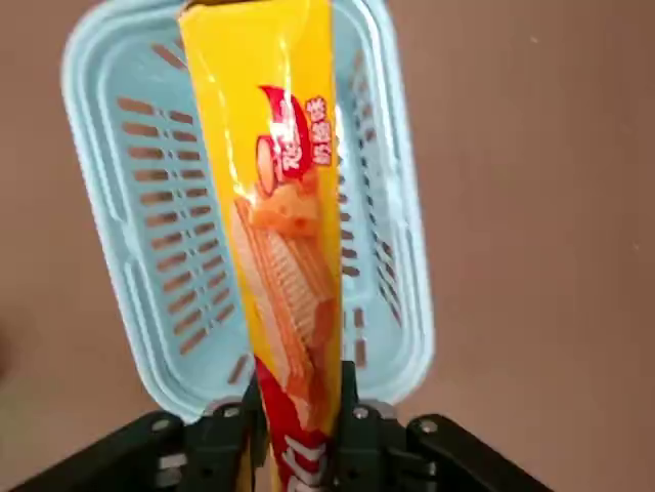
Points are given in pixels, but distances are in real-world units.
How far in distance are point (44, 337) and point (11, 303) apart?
0.192ft

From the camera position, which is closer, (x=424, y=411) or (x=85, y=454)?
(x=85, y=454)

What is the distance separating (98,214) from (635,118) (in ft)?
1.736

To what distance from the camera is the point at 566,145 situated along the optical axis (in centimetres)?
43.2

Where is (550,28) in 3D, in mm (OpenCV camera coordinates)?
(231, -233, 411)

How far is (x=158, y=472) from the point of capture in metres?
0.099

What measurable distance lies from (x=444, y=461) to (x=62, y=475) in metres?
0.084

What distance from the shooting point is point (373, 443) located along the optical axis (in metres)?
0.093

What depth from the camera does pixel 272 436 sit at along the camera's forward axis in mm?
110

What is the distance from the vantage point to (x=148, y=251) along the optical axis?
322mm

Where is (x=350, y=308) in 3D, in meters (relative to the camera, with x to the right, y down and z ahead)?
(0.024, 0.065, 0.457)

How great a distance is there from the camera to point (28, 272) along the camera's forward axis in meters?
0.495

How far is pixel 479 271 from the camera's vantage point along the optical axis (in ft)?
1.521

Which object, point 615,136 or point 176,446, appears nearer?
point 176,446

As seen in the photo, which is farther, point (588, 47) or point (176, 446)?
point (588, 47)

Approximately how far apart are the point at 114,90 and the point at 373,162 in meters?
0.209

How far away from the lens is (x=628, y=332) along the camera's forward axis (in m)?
0.467

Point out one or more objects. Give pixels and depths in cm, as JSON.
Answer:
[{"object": "box", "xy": [288, 237], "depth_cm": 8.1}, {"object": "basket", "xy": [132, 205], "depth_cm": 31.0}]
